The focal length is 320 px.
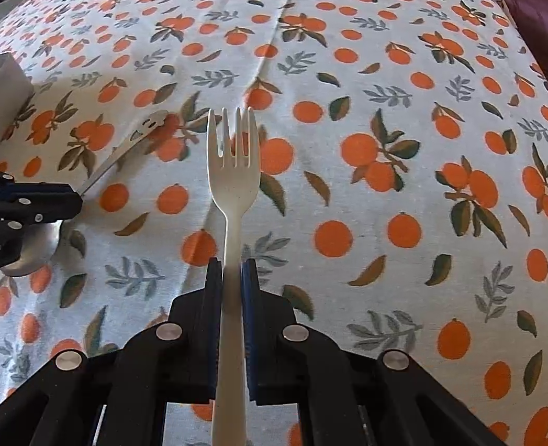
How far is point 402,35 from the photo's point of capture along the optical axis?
256 millimetres

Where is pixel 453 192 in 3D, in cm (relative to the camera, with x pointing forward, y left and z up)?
(18.1, -11.4, 1.6)

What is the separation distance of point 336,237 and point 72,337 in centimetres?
16.2

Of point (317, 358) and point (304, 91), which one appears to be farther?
point (304, 91)

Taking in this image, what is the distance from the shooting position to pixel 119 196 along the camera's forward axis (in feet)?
0.635

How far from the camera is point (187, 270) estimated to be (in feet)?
0.559

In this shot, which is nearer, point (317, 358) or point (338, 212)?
point (317, 358)

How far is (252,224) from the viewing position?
0.180m

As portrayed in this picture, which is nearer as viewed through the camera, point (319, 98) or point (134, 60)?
point (319, 98)

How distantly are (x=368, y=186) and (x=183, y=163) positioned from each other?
0.117 meters

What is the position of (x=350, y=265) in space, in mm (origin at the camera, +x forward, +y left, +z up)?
(167, -41, -23)

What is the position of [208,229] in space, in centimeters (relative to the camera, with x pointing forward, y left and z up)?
(18.0, 3.7, -0.4)

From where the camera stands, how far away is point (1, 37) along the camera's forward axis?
1.251ft

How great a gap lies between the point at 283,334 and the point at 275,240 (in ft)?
0.308

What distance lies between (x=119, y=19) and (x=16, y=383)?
407 mm

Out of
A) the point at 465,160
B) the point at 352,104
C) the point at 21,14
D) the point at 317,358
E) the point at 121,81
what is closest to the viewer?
the point at 317,358

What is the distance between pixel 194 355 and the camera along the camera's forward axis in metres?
0.078

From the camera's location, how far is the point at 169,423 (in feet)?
0.438

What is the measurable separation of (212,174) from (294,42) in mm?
179

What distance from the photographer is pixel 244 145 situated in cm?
16.1

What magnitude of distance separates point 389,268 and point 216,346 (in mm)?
113

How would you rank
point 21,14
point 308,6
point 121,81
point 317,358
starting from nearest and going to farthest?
1. point 317,358
2. point 121,81
3. point 308,6
4. point 21,14

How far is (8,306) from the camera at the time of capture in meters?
0.160
